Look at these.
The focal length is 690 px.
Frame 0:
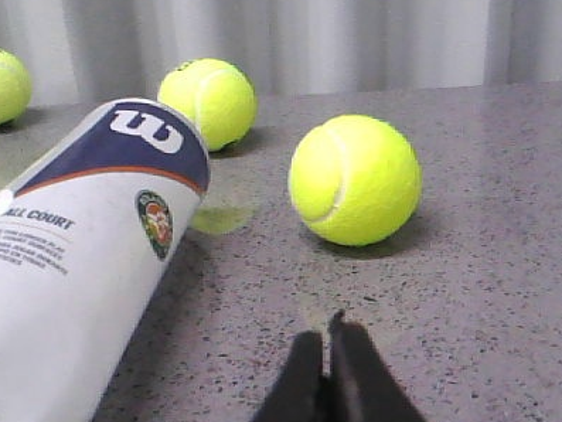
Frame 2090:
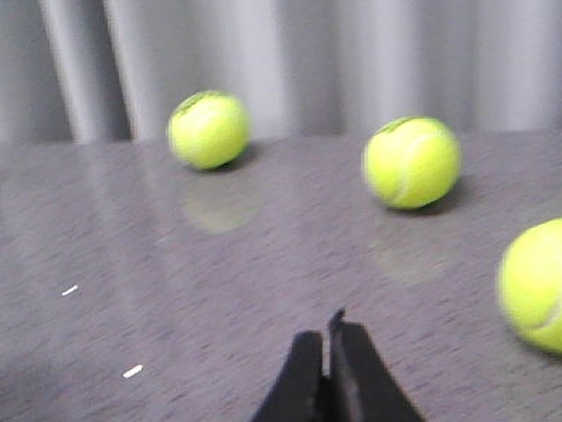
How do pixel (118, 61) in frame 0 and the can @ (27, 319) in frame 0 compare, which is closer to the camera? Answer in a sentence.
Comparing pixel (118, 61) in frame 0 with the can @ (27, 319) in frame 0, the nearer to the camera is the can @ (27, 319) in frame 0.
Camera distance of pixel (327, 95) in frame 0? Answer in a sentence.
The z-distance from the camera to pixel (327, 95) in frame 0 is 626mm.
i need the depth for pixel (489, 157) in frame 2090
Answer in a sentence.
By my estimate, pixel (489, 157) in frame 2090 is 568mm from the camera.
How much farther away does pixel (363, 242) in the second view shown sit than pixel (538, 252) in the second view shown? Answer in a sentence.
With pixel (538, 252) in the second view shown set to zero depth, pixel (363, 242) in the second view shown sits at 142mm.
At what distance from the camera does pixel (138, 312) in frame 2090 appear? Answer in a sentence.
Pixel (138, 312) in frame 2090 has a depth from the camera of 434mm.
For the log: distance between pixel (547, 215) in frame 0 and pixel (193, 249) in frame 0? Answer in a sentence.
Pixel (547, 215) in frame 0 and pixel (193, 249) in frame 0 sit about 189mm from each other.
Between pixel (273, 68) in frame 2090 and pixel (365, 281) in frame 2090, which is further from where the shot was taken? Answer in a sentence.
Comparing how far pixel (365, 281) in frame 2090 and pixel (273, 68) in frame 2090 are from the camera, the farther is pixel (273, 68) in frame 2090.
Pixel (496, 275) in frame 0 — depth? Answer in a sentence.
The camera sees pixel (496, 275) in frame 0 at a depth of 311mm.
